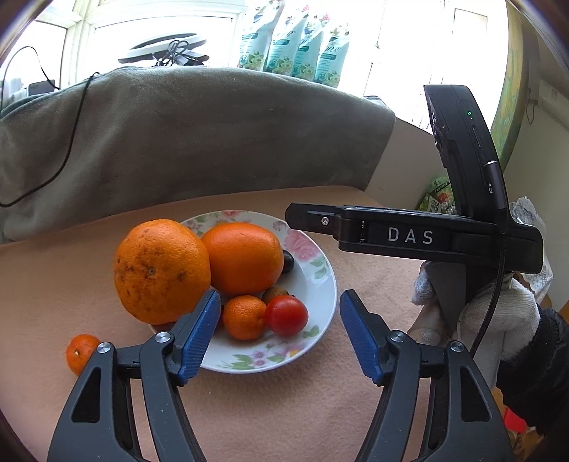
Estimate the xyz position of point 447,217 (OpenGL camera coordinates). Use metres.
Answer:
(0.072, 0.008, -0.074)

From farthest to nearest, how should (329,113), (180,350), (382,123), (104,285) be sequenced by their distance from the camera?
1. (382,123)
2. (329,113)
3. (104,285)
4. (180,350)

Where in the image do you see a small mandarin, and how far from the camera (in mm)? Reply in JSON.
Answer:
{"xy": [244, 317], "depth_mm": 150}

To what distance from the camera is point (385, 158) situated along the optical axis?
16.46 inches

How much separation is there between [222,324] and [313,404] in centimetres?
9.9

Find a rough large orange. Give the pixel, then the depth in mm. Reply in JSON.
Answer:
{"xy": [160, 269], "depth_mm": 114}

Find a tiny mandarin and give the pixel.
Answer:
[81, 353]

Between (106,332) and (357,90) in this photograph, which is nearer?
(106,332)

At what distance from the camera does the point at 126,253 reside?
11.2cm

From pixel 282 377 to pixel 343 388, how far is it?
0.052 meters

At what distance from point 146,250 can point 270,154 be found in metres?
0.226

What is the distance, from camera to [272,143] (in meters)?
0.280

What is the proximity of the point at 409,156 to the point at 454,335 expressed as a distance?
1.587 ft

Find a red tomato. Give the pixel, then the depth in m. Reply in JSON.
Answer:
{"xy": [286, 315], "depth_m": 0.149}

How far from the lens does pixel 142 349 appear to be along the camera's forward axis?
0.062m

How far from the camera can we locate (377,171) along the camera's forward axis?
434 mm

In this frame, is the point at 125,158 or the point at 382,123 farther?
the point at 382,123

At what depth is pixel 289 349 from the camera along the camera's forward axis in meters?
0.143

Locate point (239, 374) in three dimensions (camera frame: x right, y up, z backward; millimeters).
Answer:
(-32, -108, -144)

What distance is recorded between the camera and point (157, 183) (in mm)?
227

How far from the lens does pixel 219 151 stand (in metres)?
0.248

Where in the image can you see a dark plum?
(288, 262)

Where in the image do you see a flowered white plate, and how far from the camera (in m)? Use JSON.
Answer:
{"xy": [320, 284], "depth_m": 0.200}
